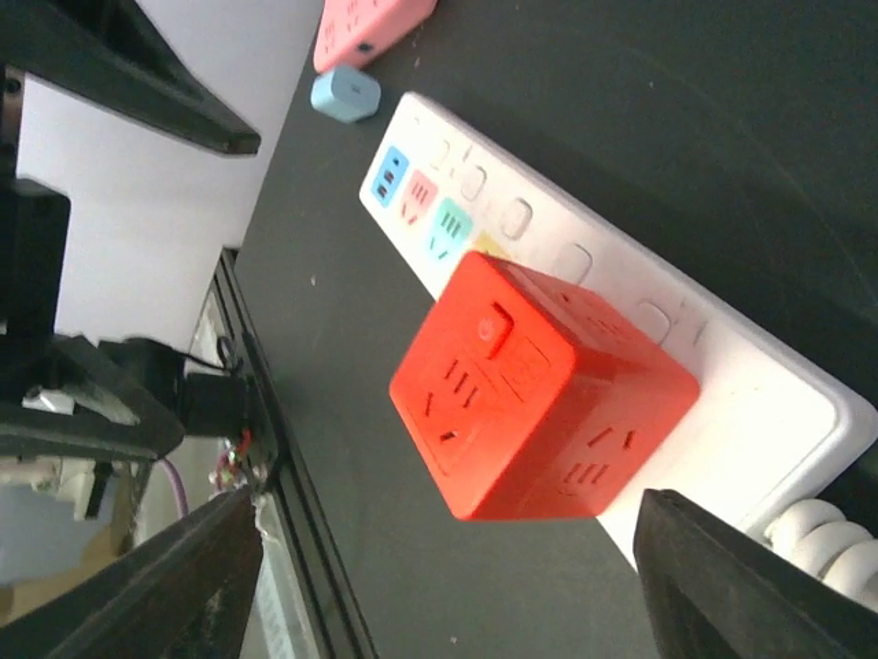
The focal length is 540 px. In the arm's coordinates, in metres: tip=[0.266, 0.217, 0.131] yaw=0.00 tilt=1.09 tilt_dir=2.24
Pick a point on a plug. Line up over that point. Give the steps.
Plug: at (542, 413)
Spot straight below the gripper: (746, 510)
Gap right in the image ≈ -0.007 m
Gap up in the image ≈ 0.024 m
Image right, in the arm's axes = (cos(yaw), sin(yaw)) = (cos(0.00), sin(0.00)) = (1.000, 0.000)
Image up, in the arm's axes = (-sin(yaw), cos(yaw)) = (0.000, 1.000)
Move = gap right × image right + gap up × image up = -0.007 × (1.000, 0.000) + 0.024 × (0.000, 1.000) = (-0.007, 0.024) m
New position = tip + move = (0.266, 0.217) + (-0.007, 0.024) = (0.259, 0.241) m
Length of the move = √((-0.007)² + 0.024²) = 0.025 m
Already lined up (within 0.02 m)? 0.025 ≥ 0.02, so no
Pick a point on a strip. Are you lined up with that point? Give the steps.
Strip: at (768, 372)
Spot straight below the gripper: (746, 510)
Gap right in the image ≈ 0.025 m
Gap up in the image ≈ 0.036 m
Image right, in the arm's axes = (cos(yaw), sin(yaw)) = (cos(0.00), sin(0.00)) = (1.000, 0.000)
Image up, in the arm's axes = (-sin(yaw), cos(yaw)) = (0.000, 1.000)
Move = gap right × image right + gap up × image up = 0.025 × (1.000, 0.000) + 0.036 × (0.000, 1.000) = (0.025, 0.036) m
New position = tip + move = (0.266, 0.217) + (0.025, 0.036) = (0.291, 0.253) m
Length of the move = √(0.025² + 0.036²) = 0.044 m
Lined up (within 0.02 m)? 0.044 ≥ 0.02, so no
